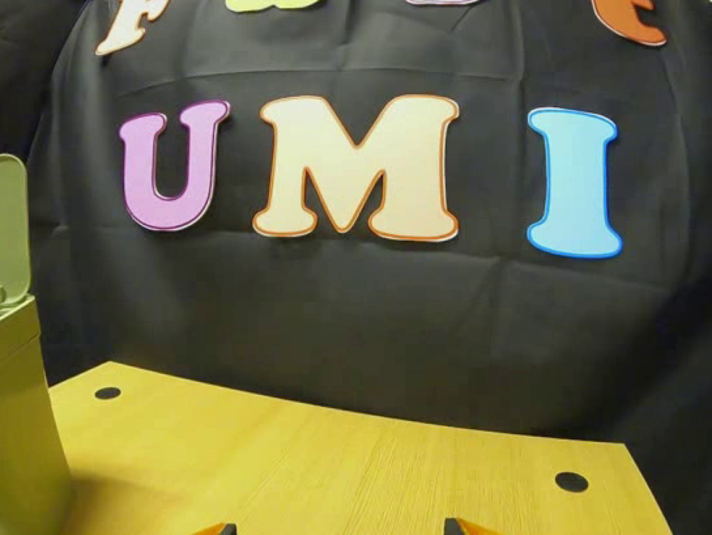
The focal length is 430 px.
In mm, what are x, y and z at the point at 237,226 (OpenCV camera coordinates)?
(-192, -83, 695)

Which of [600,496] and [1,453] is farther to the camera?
[600,496]

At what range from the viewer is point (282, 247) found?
26.52 inches

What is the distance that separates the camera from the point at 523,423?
59.4 centimetres

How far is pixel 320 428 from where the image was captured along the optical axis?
0.554 m

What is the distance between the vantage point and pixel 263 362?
697 millimetres

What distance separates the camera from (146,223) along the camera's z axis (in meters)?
0.749

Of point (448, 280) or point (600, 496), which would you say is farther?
point (448, 280)

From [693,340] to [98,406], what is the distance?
3.067 feet

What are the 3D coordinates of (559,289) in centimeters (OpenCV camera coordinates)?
(28.8, 2.1, 56.8)

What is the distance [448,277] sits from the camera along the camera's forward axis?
0.609 metres

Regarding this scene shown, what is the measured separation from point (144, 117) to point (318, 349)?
0.630 meters

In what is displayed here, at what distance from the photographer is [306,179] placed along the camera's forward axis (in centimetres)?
66.3

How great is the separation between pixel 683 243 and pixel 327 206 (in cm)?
54.3

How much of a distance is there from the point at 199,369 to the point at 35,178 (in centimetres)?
66.5

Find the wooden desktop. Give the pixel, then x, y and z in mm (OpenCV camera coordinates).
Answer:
(344, 489), at (-10, 263, 398)

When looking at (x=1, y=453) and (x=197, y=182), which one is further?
(x=197, y=182)

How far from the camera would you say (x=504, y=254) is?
58.8 centimetres
